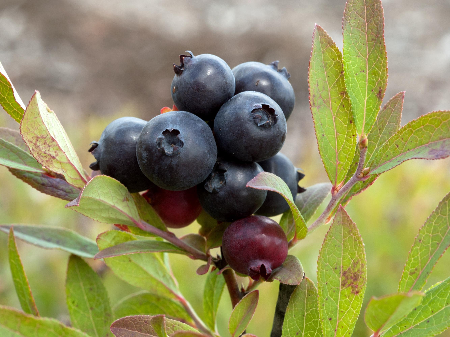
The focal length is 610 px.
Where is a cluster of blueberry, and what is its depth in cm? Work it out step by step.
Location: (197, 147)
Edges: (173, 64), (271, 269)
Apparent size = sqrt((271 - 173)^2 + (269 - 64)^2) = 227 px
Real size: about 2.8 cm
Distance from the camera = focal length * real size / apparent size = 610 * 2.8 / 227 = 7.5 cm
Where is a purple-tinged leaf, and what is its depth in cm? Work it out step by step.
Location: (330, 107)
Edges: (320, 26), (340, 182)
Apparent size = sqrt((340 - 320)^2 + (182 - 26)^2) = 157 px
Real size: about 2.0 cm
Distance from the camera = focal length * real size / apparent size = 610 * 2.0 / 157 = 7.8 cm
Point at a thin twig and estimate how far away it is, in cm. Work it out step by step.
Location: (339, 194)
Edges: (290, 247), (366, 148)
Apparent size = sqrt((366 - 290)^2 + (247 - 148)^2) = 125 px
Real size: about 1.7 cm
Distance from the camera = focal length * real size / apparent size = 610 * 1.7 / 125 = 8.3 cm
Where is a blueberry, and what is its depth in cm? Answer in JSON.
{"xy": [176, 150], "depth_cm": 7.2}
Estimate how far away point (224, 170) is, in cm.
7.6
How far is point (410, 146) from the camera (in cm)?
7.3
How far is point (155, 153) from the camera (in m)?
0.072
